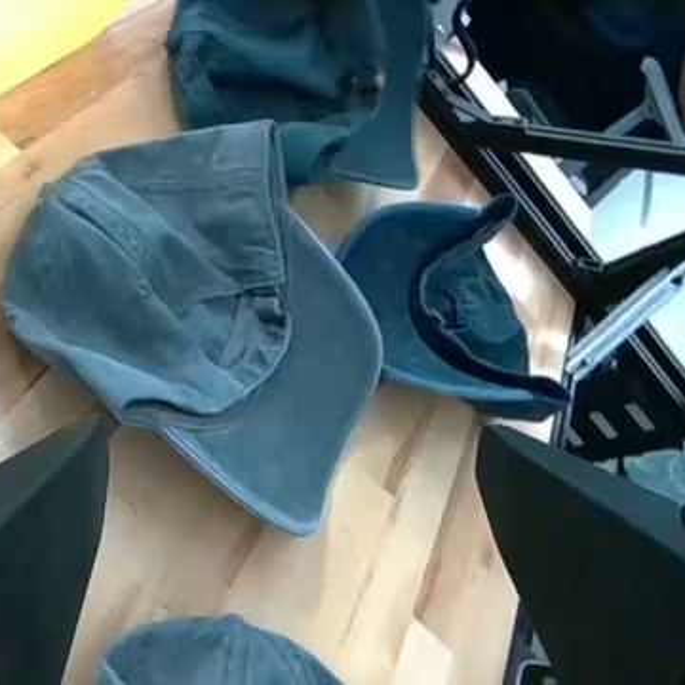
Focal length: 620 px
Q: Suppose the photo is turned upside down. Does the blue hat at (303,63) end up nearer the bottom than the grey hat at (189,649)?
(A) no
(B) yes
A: B
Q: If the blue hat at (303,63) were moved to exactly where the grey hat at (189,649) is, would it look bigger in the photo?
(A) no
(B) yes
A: B
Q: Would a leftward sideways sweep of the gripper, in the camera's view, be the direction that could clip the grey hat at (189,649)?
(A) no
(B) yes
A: B
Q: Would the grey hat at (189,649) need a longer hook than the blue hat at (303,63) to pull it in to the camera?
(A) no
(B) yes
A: A
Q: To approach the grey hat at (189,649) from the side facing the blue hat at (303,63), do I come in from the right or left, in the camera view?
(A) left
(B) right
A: B
